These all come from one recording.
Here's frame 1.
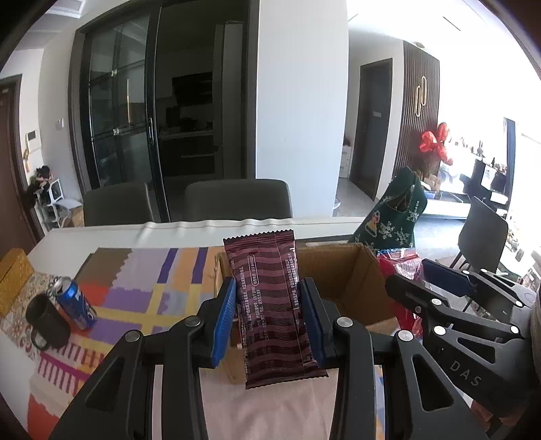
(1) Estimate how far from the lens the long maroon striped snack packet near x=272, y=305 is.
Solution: Approximately 11 cm.
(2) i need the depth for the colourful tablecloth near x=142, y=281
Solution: Approximately 41 cm.
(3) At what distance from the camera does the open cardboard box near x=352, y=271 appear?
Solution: Approximately 34 cm.
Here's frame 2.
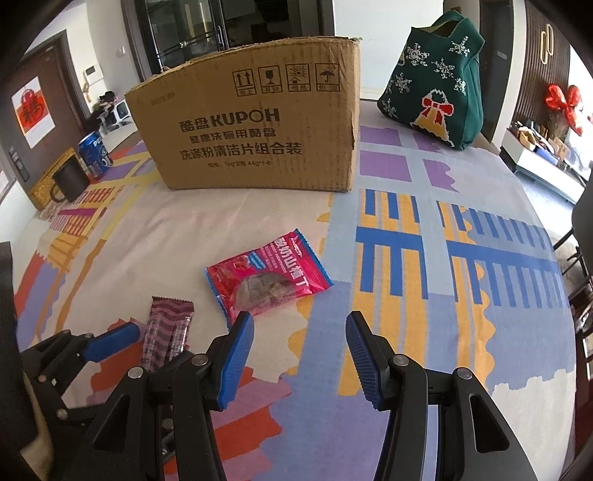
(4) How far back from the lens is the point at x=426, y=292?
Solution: Approximately 15 cm.
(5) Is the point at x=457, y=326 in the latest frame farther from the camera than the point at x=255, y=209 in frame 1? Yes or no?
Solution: No.
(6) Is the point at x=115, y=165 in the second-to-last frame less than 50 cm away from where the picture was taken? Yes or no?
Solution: No.
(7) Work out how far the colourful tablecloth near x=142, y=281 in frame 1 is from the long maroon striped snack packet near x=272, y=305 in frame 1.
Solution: Approximately 43 cm.
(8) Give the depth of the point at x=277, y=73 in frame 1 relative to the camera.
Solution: Approximately 99 cm.
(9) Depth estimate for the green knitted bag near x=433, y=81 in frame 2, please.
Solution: Approximately 21 cm.
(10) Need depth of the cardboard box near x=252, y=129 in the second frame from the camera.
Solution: Approximately 17 cm.
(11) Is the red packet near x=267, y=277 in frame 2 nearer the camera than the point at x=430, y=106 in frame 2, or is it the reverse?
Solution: The red packet near x=267, y=277 in frame 2.
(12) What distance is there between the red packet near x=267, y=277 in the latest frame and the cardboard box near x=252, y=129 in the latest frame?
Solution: Approximately 13 cm.
